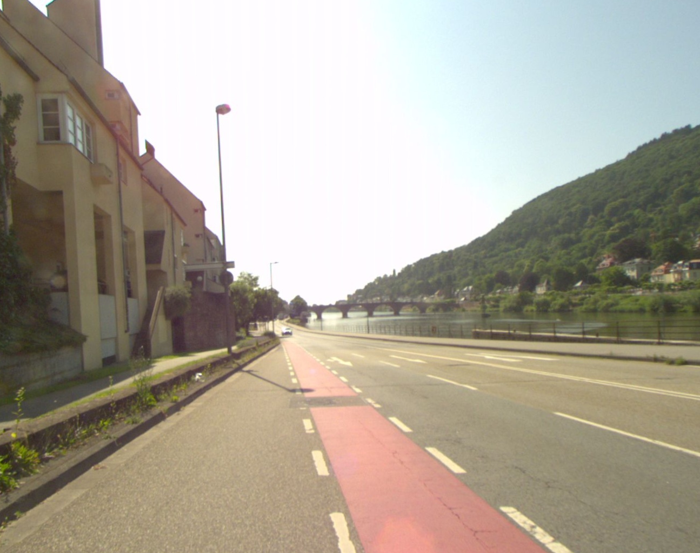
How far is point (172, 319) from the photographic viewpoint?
24498mm

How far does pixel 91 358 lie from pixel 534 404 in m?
13.1

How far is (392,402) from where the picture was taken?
9881mm

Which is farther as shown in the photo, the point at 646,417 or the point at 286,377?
the point at 286,377

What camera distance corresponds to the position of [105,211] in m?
17.8

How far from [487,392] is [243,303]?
5042cm

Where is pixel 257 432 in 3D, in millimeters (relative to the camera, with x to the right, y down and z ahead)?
(-1484, 2444, 7414)

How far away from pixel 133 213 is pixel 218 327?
526 inches

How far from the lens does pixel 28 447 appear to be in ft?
15.5

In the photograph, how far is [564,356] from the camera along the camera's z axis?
21446 millimetres

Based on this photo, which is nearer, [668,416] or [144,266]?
[668,416]

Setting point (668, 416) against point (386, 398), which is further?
point (386, 398)

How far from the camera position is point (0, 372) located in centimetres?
949

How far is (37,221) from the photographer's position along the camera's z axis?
18.1 meters

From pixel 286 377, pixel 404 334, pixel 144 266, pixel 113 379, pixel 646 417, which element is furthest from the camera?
pixel 404 334

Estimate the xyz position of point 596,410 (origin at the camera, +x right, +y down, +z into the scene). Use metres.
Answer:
(4.26, 2.38, 8.94)

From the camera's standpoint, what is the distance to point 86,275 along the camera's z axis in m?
15.1

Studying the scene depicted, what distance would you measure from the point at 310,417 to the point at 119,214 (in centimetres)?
1522

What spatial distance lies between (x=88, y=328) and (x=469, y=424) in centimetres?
1260

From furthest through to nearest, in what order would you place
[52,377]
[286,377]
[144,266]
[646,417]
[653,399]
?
[144,266]
[286,377]
[52,377]
[653,399]
[646,417]

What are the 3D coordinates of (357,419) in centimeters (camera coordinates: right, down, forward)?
(8, 247, 832)

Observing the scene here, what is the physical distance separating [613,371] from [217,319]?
2530 centimetres

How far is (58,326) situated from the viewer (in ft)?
45.5
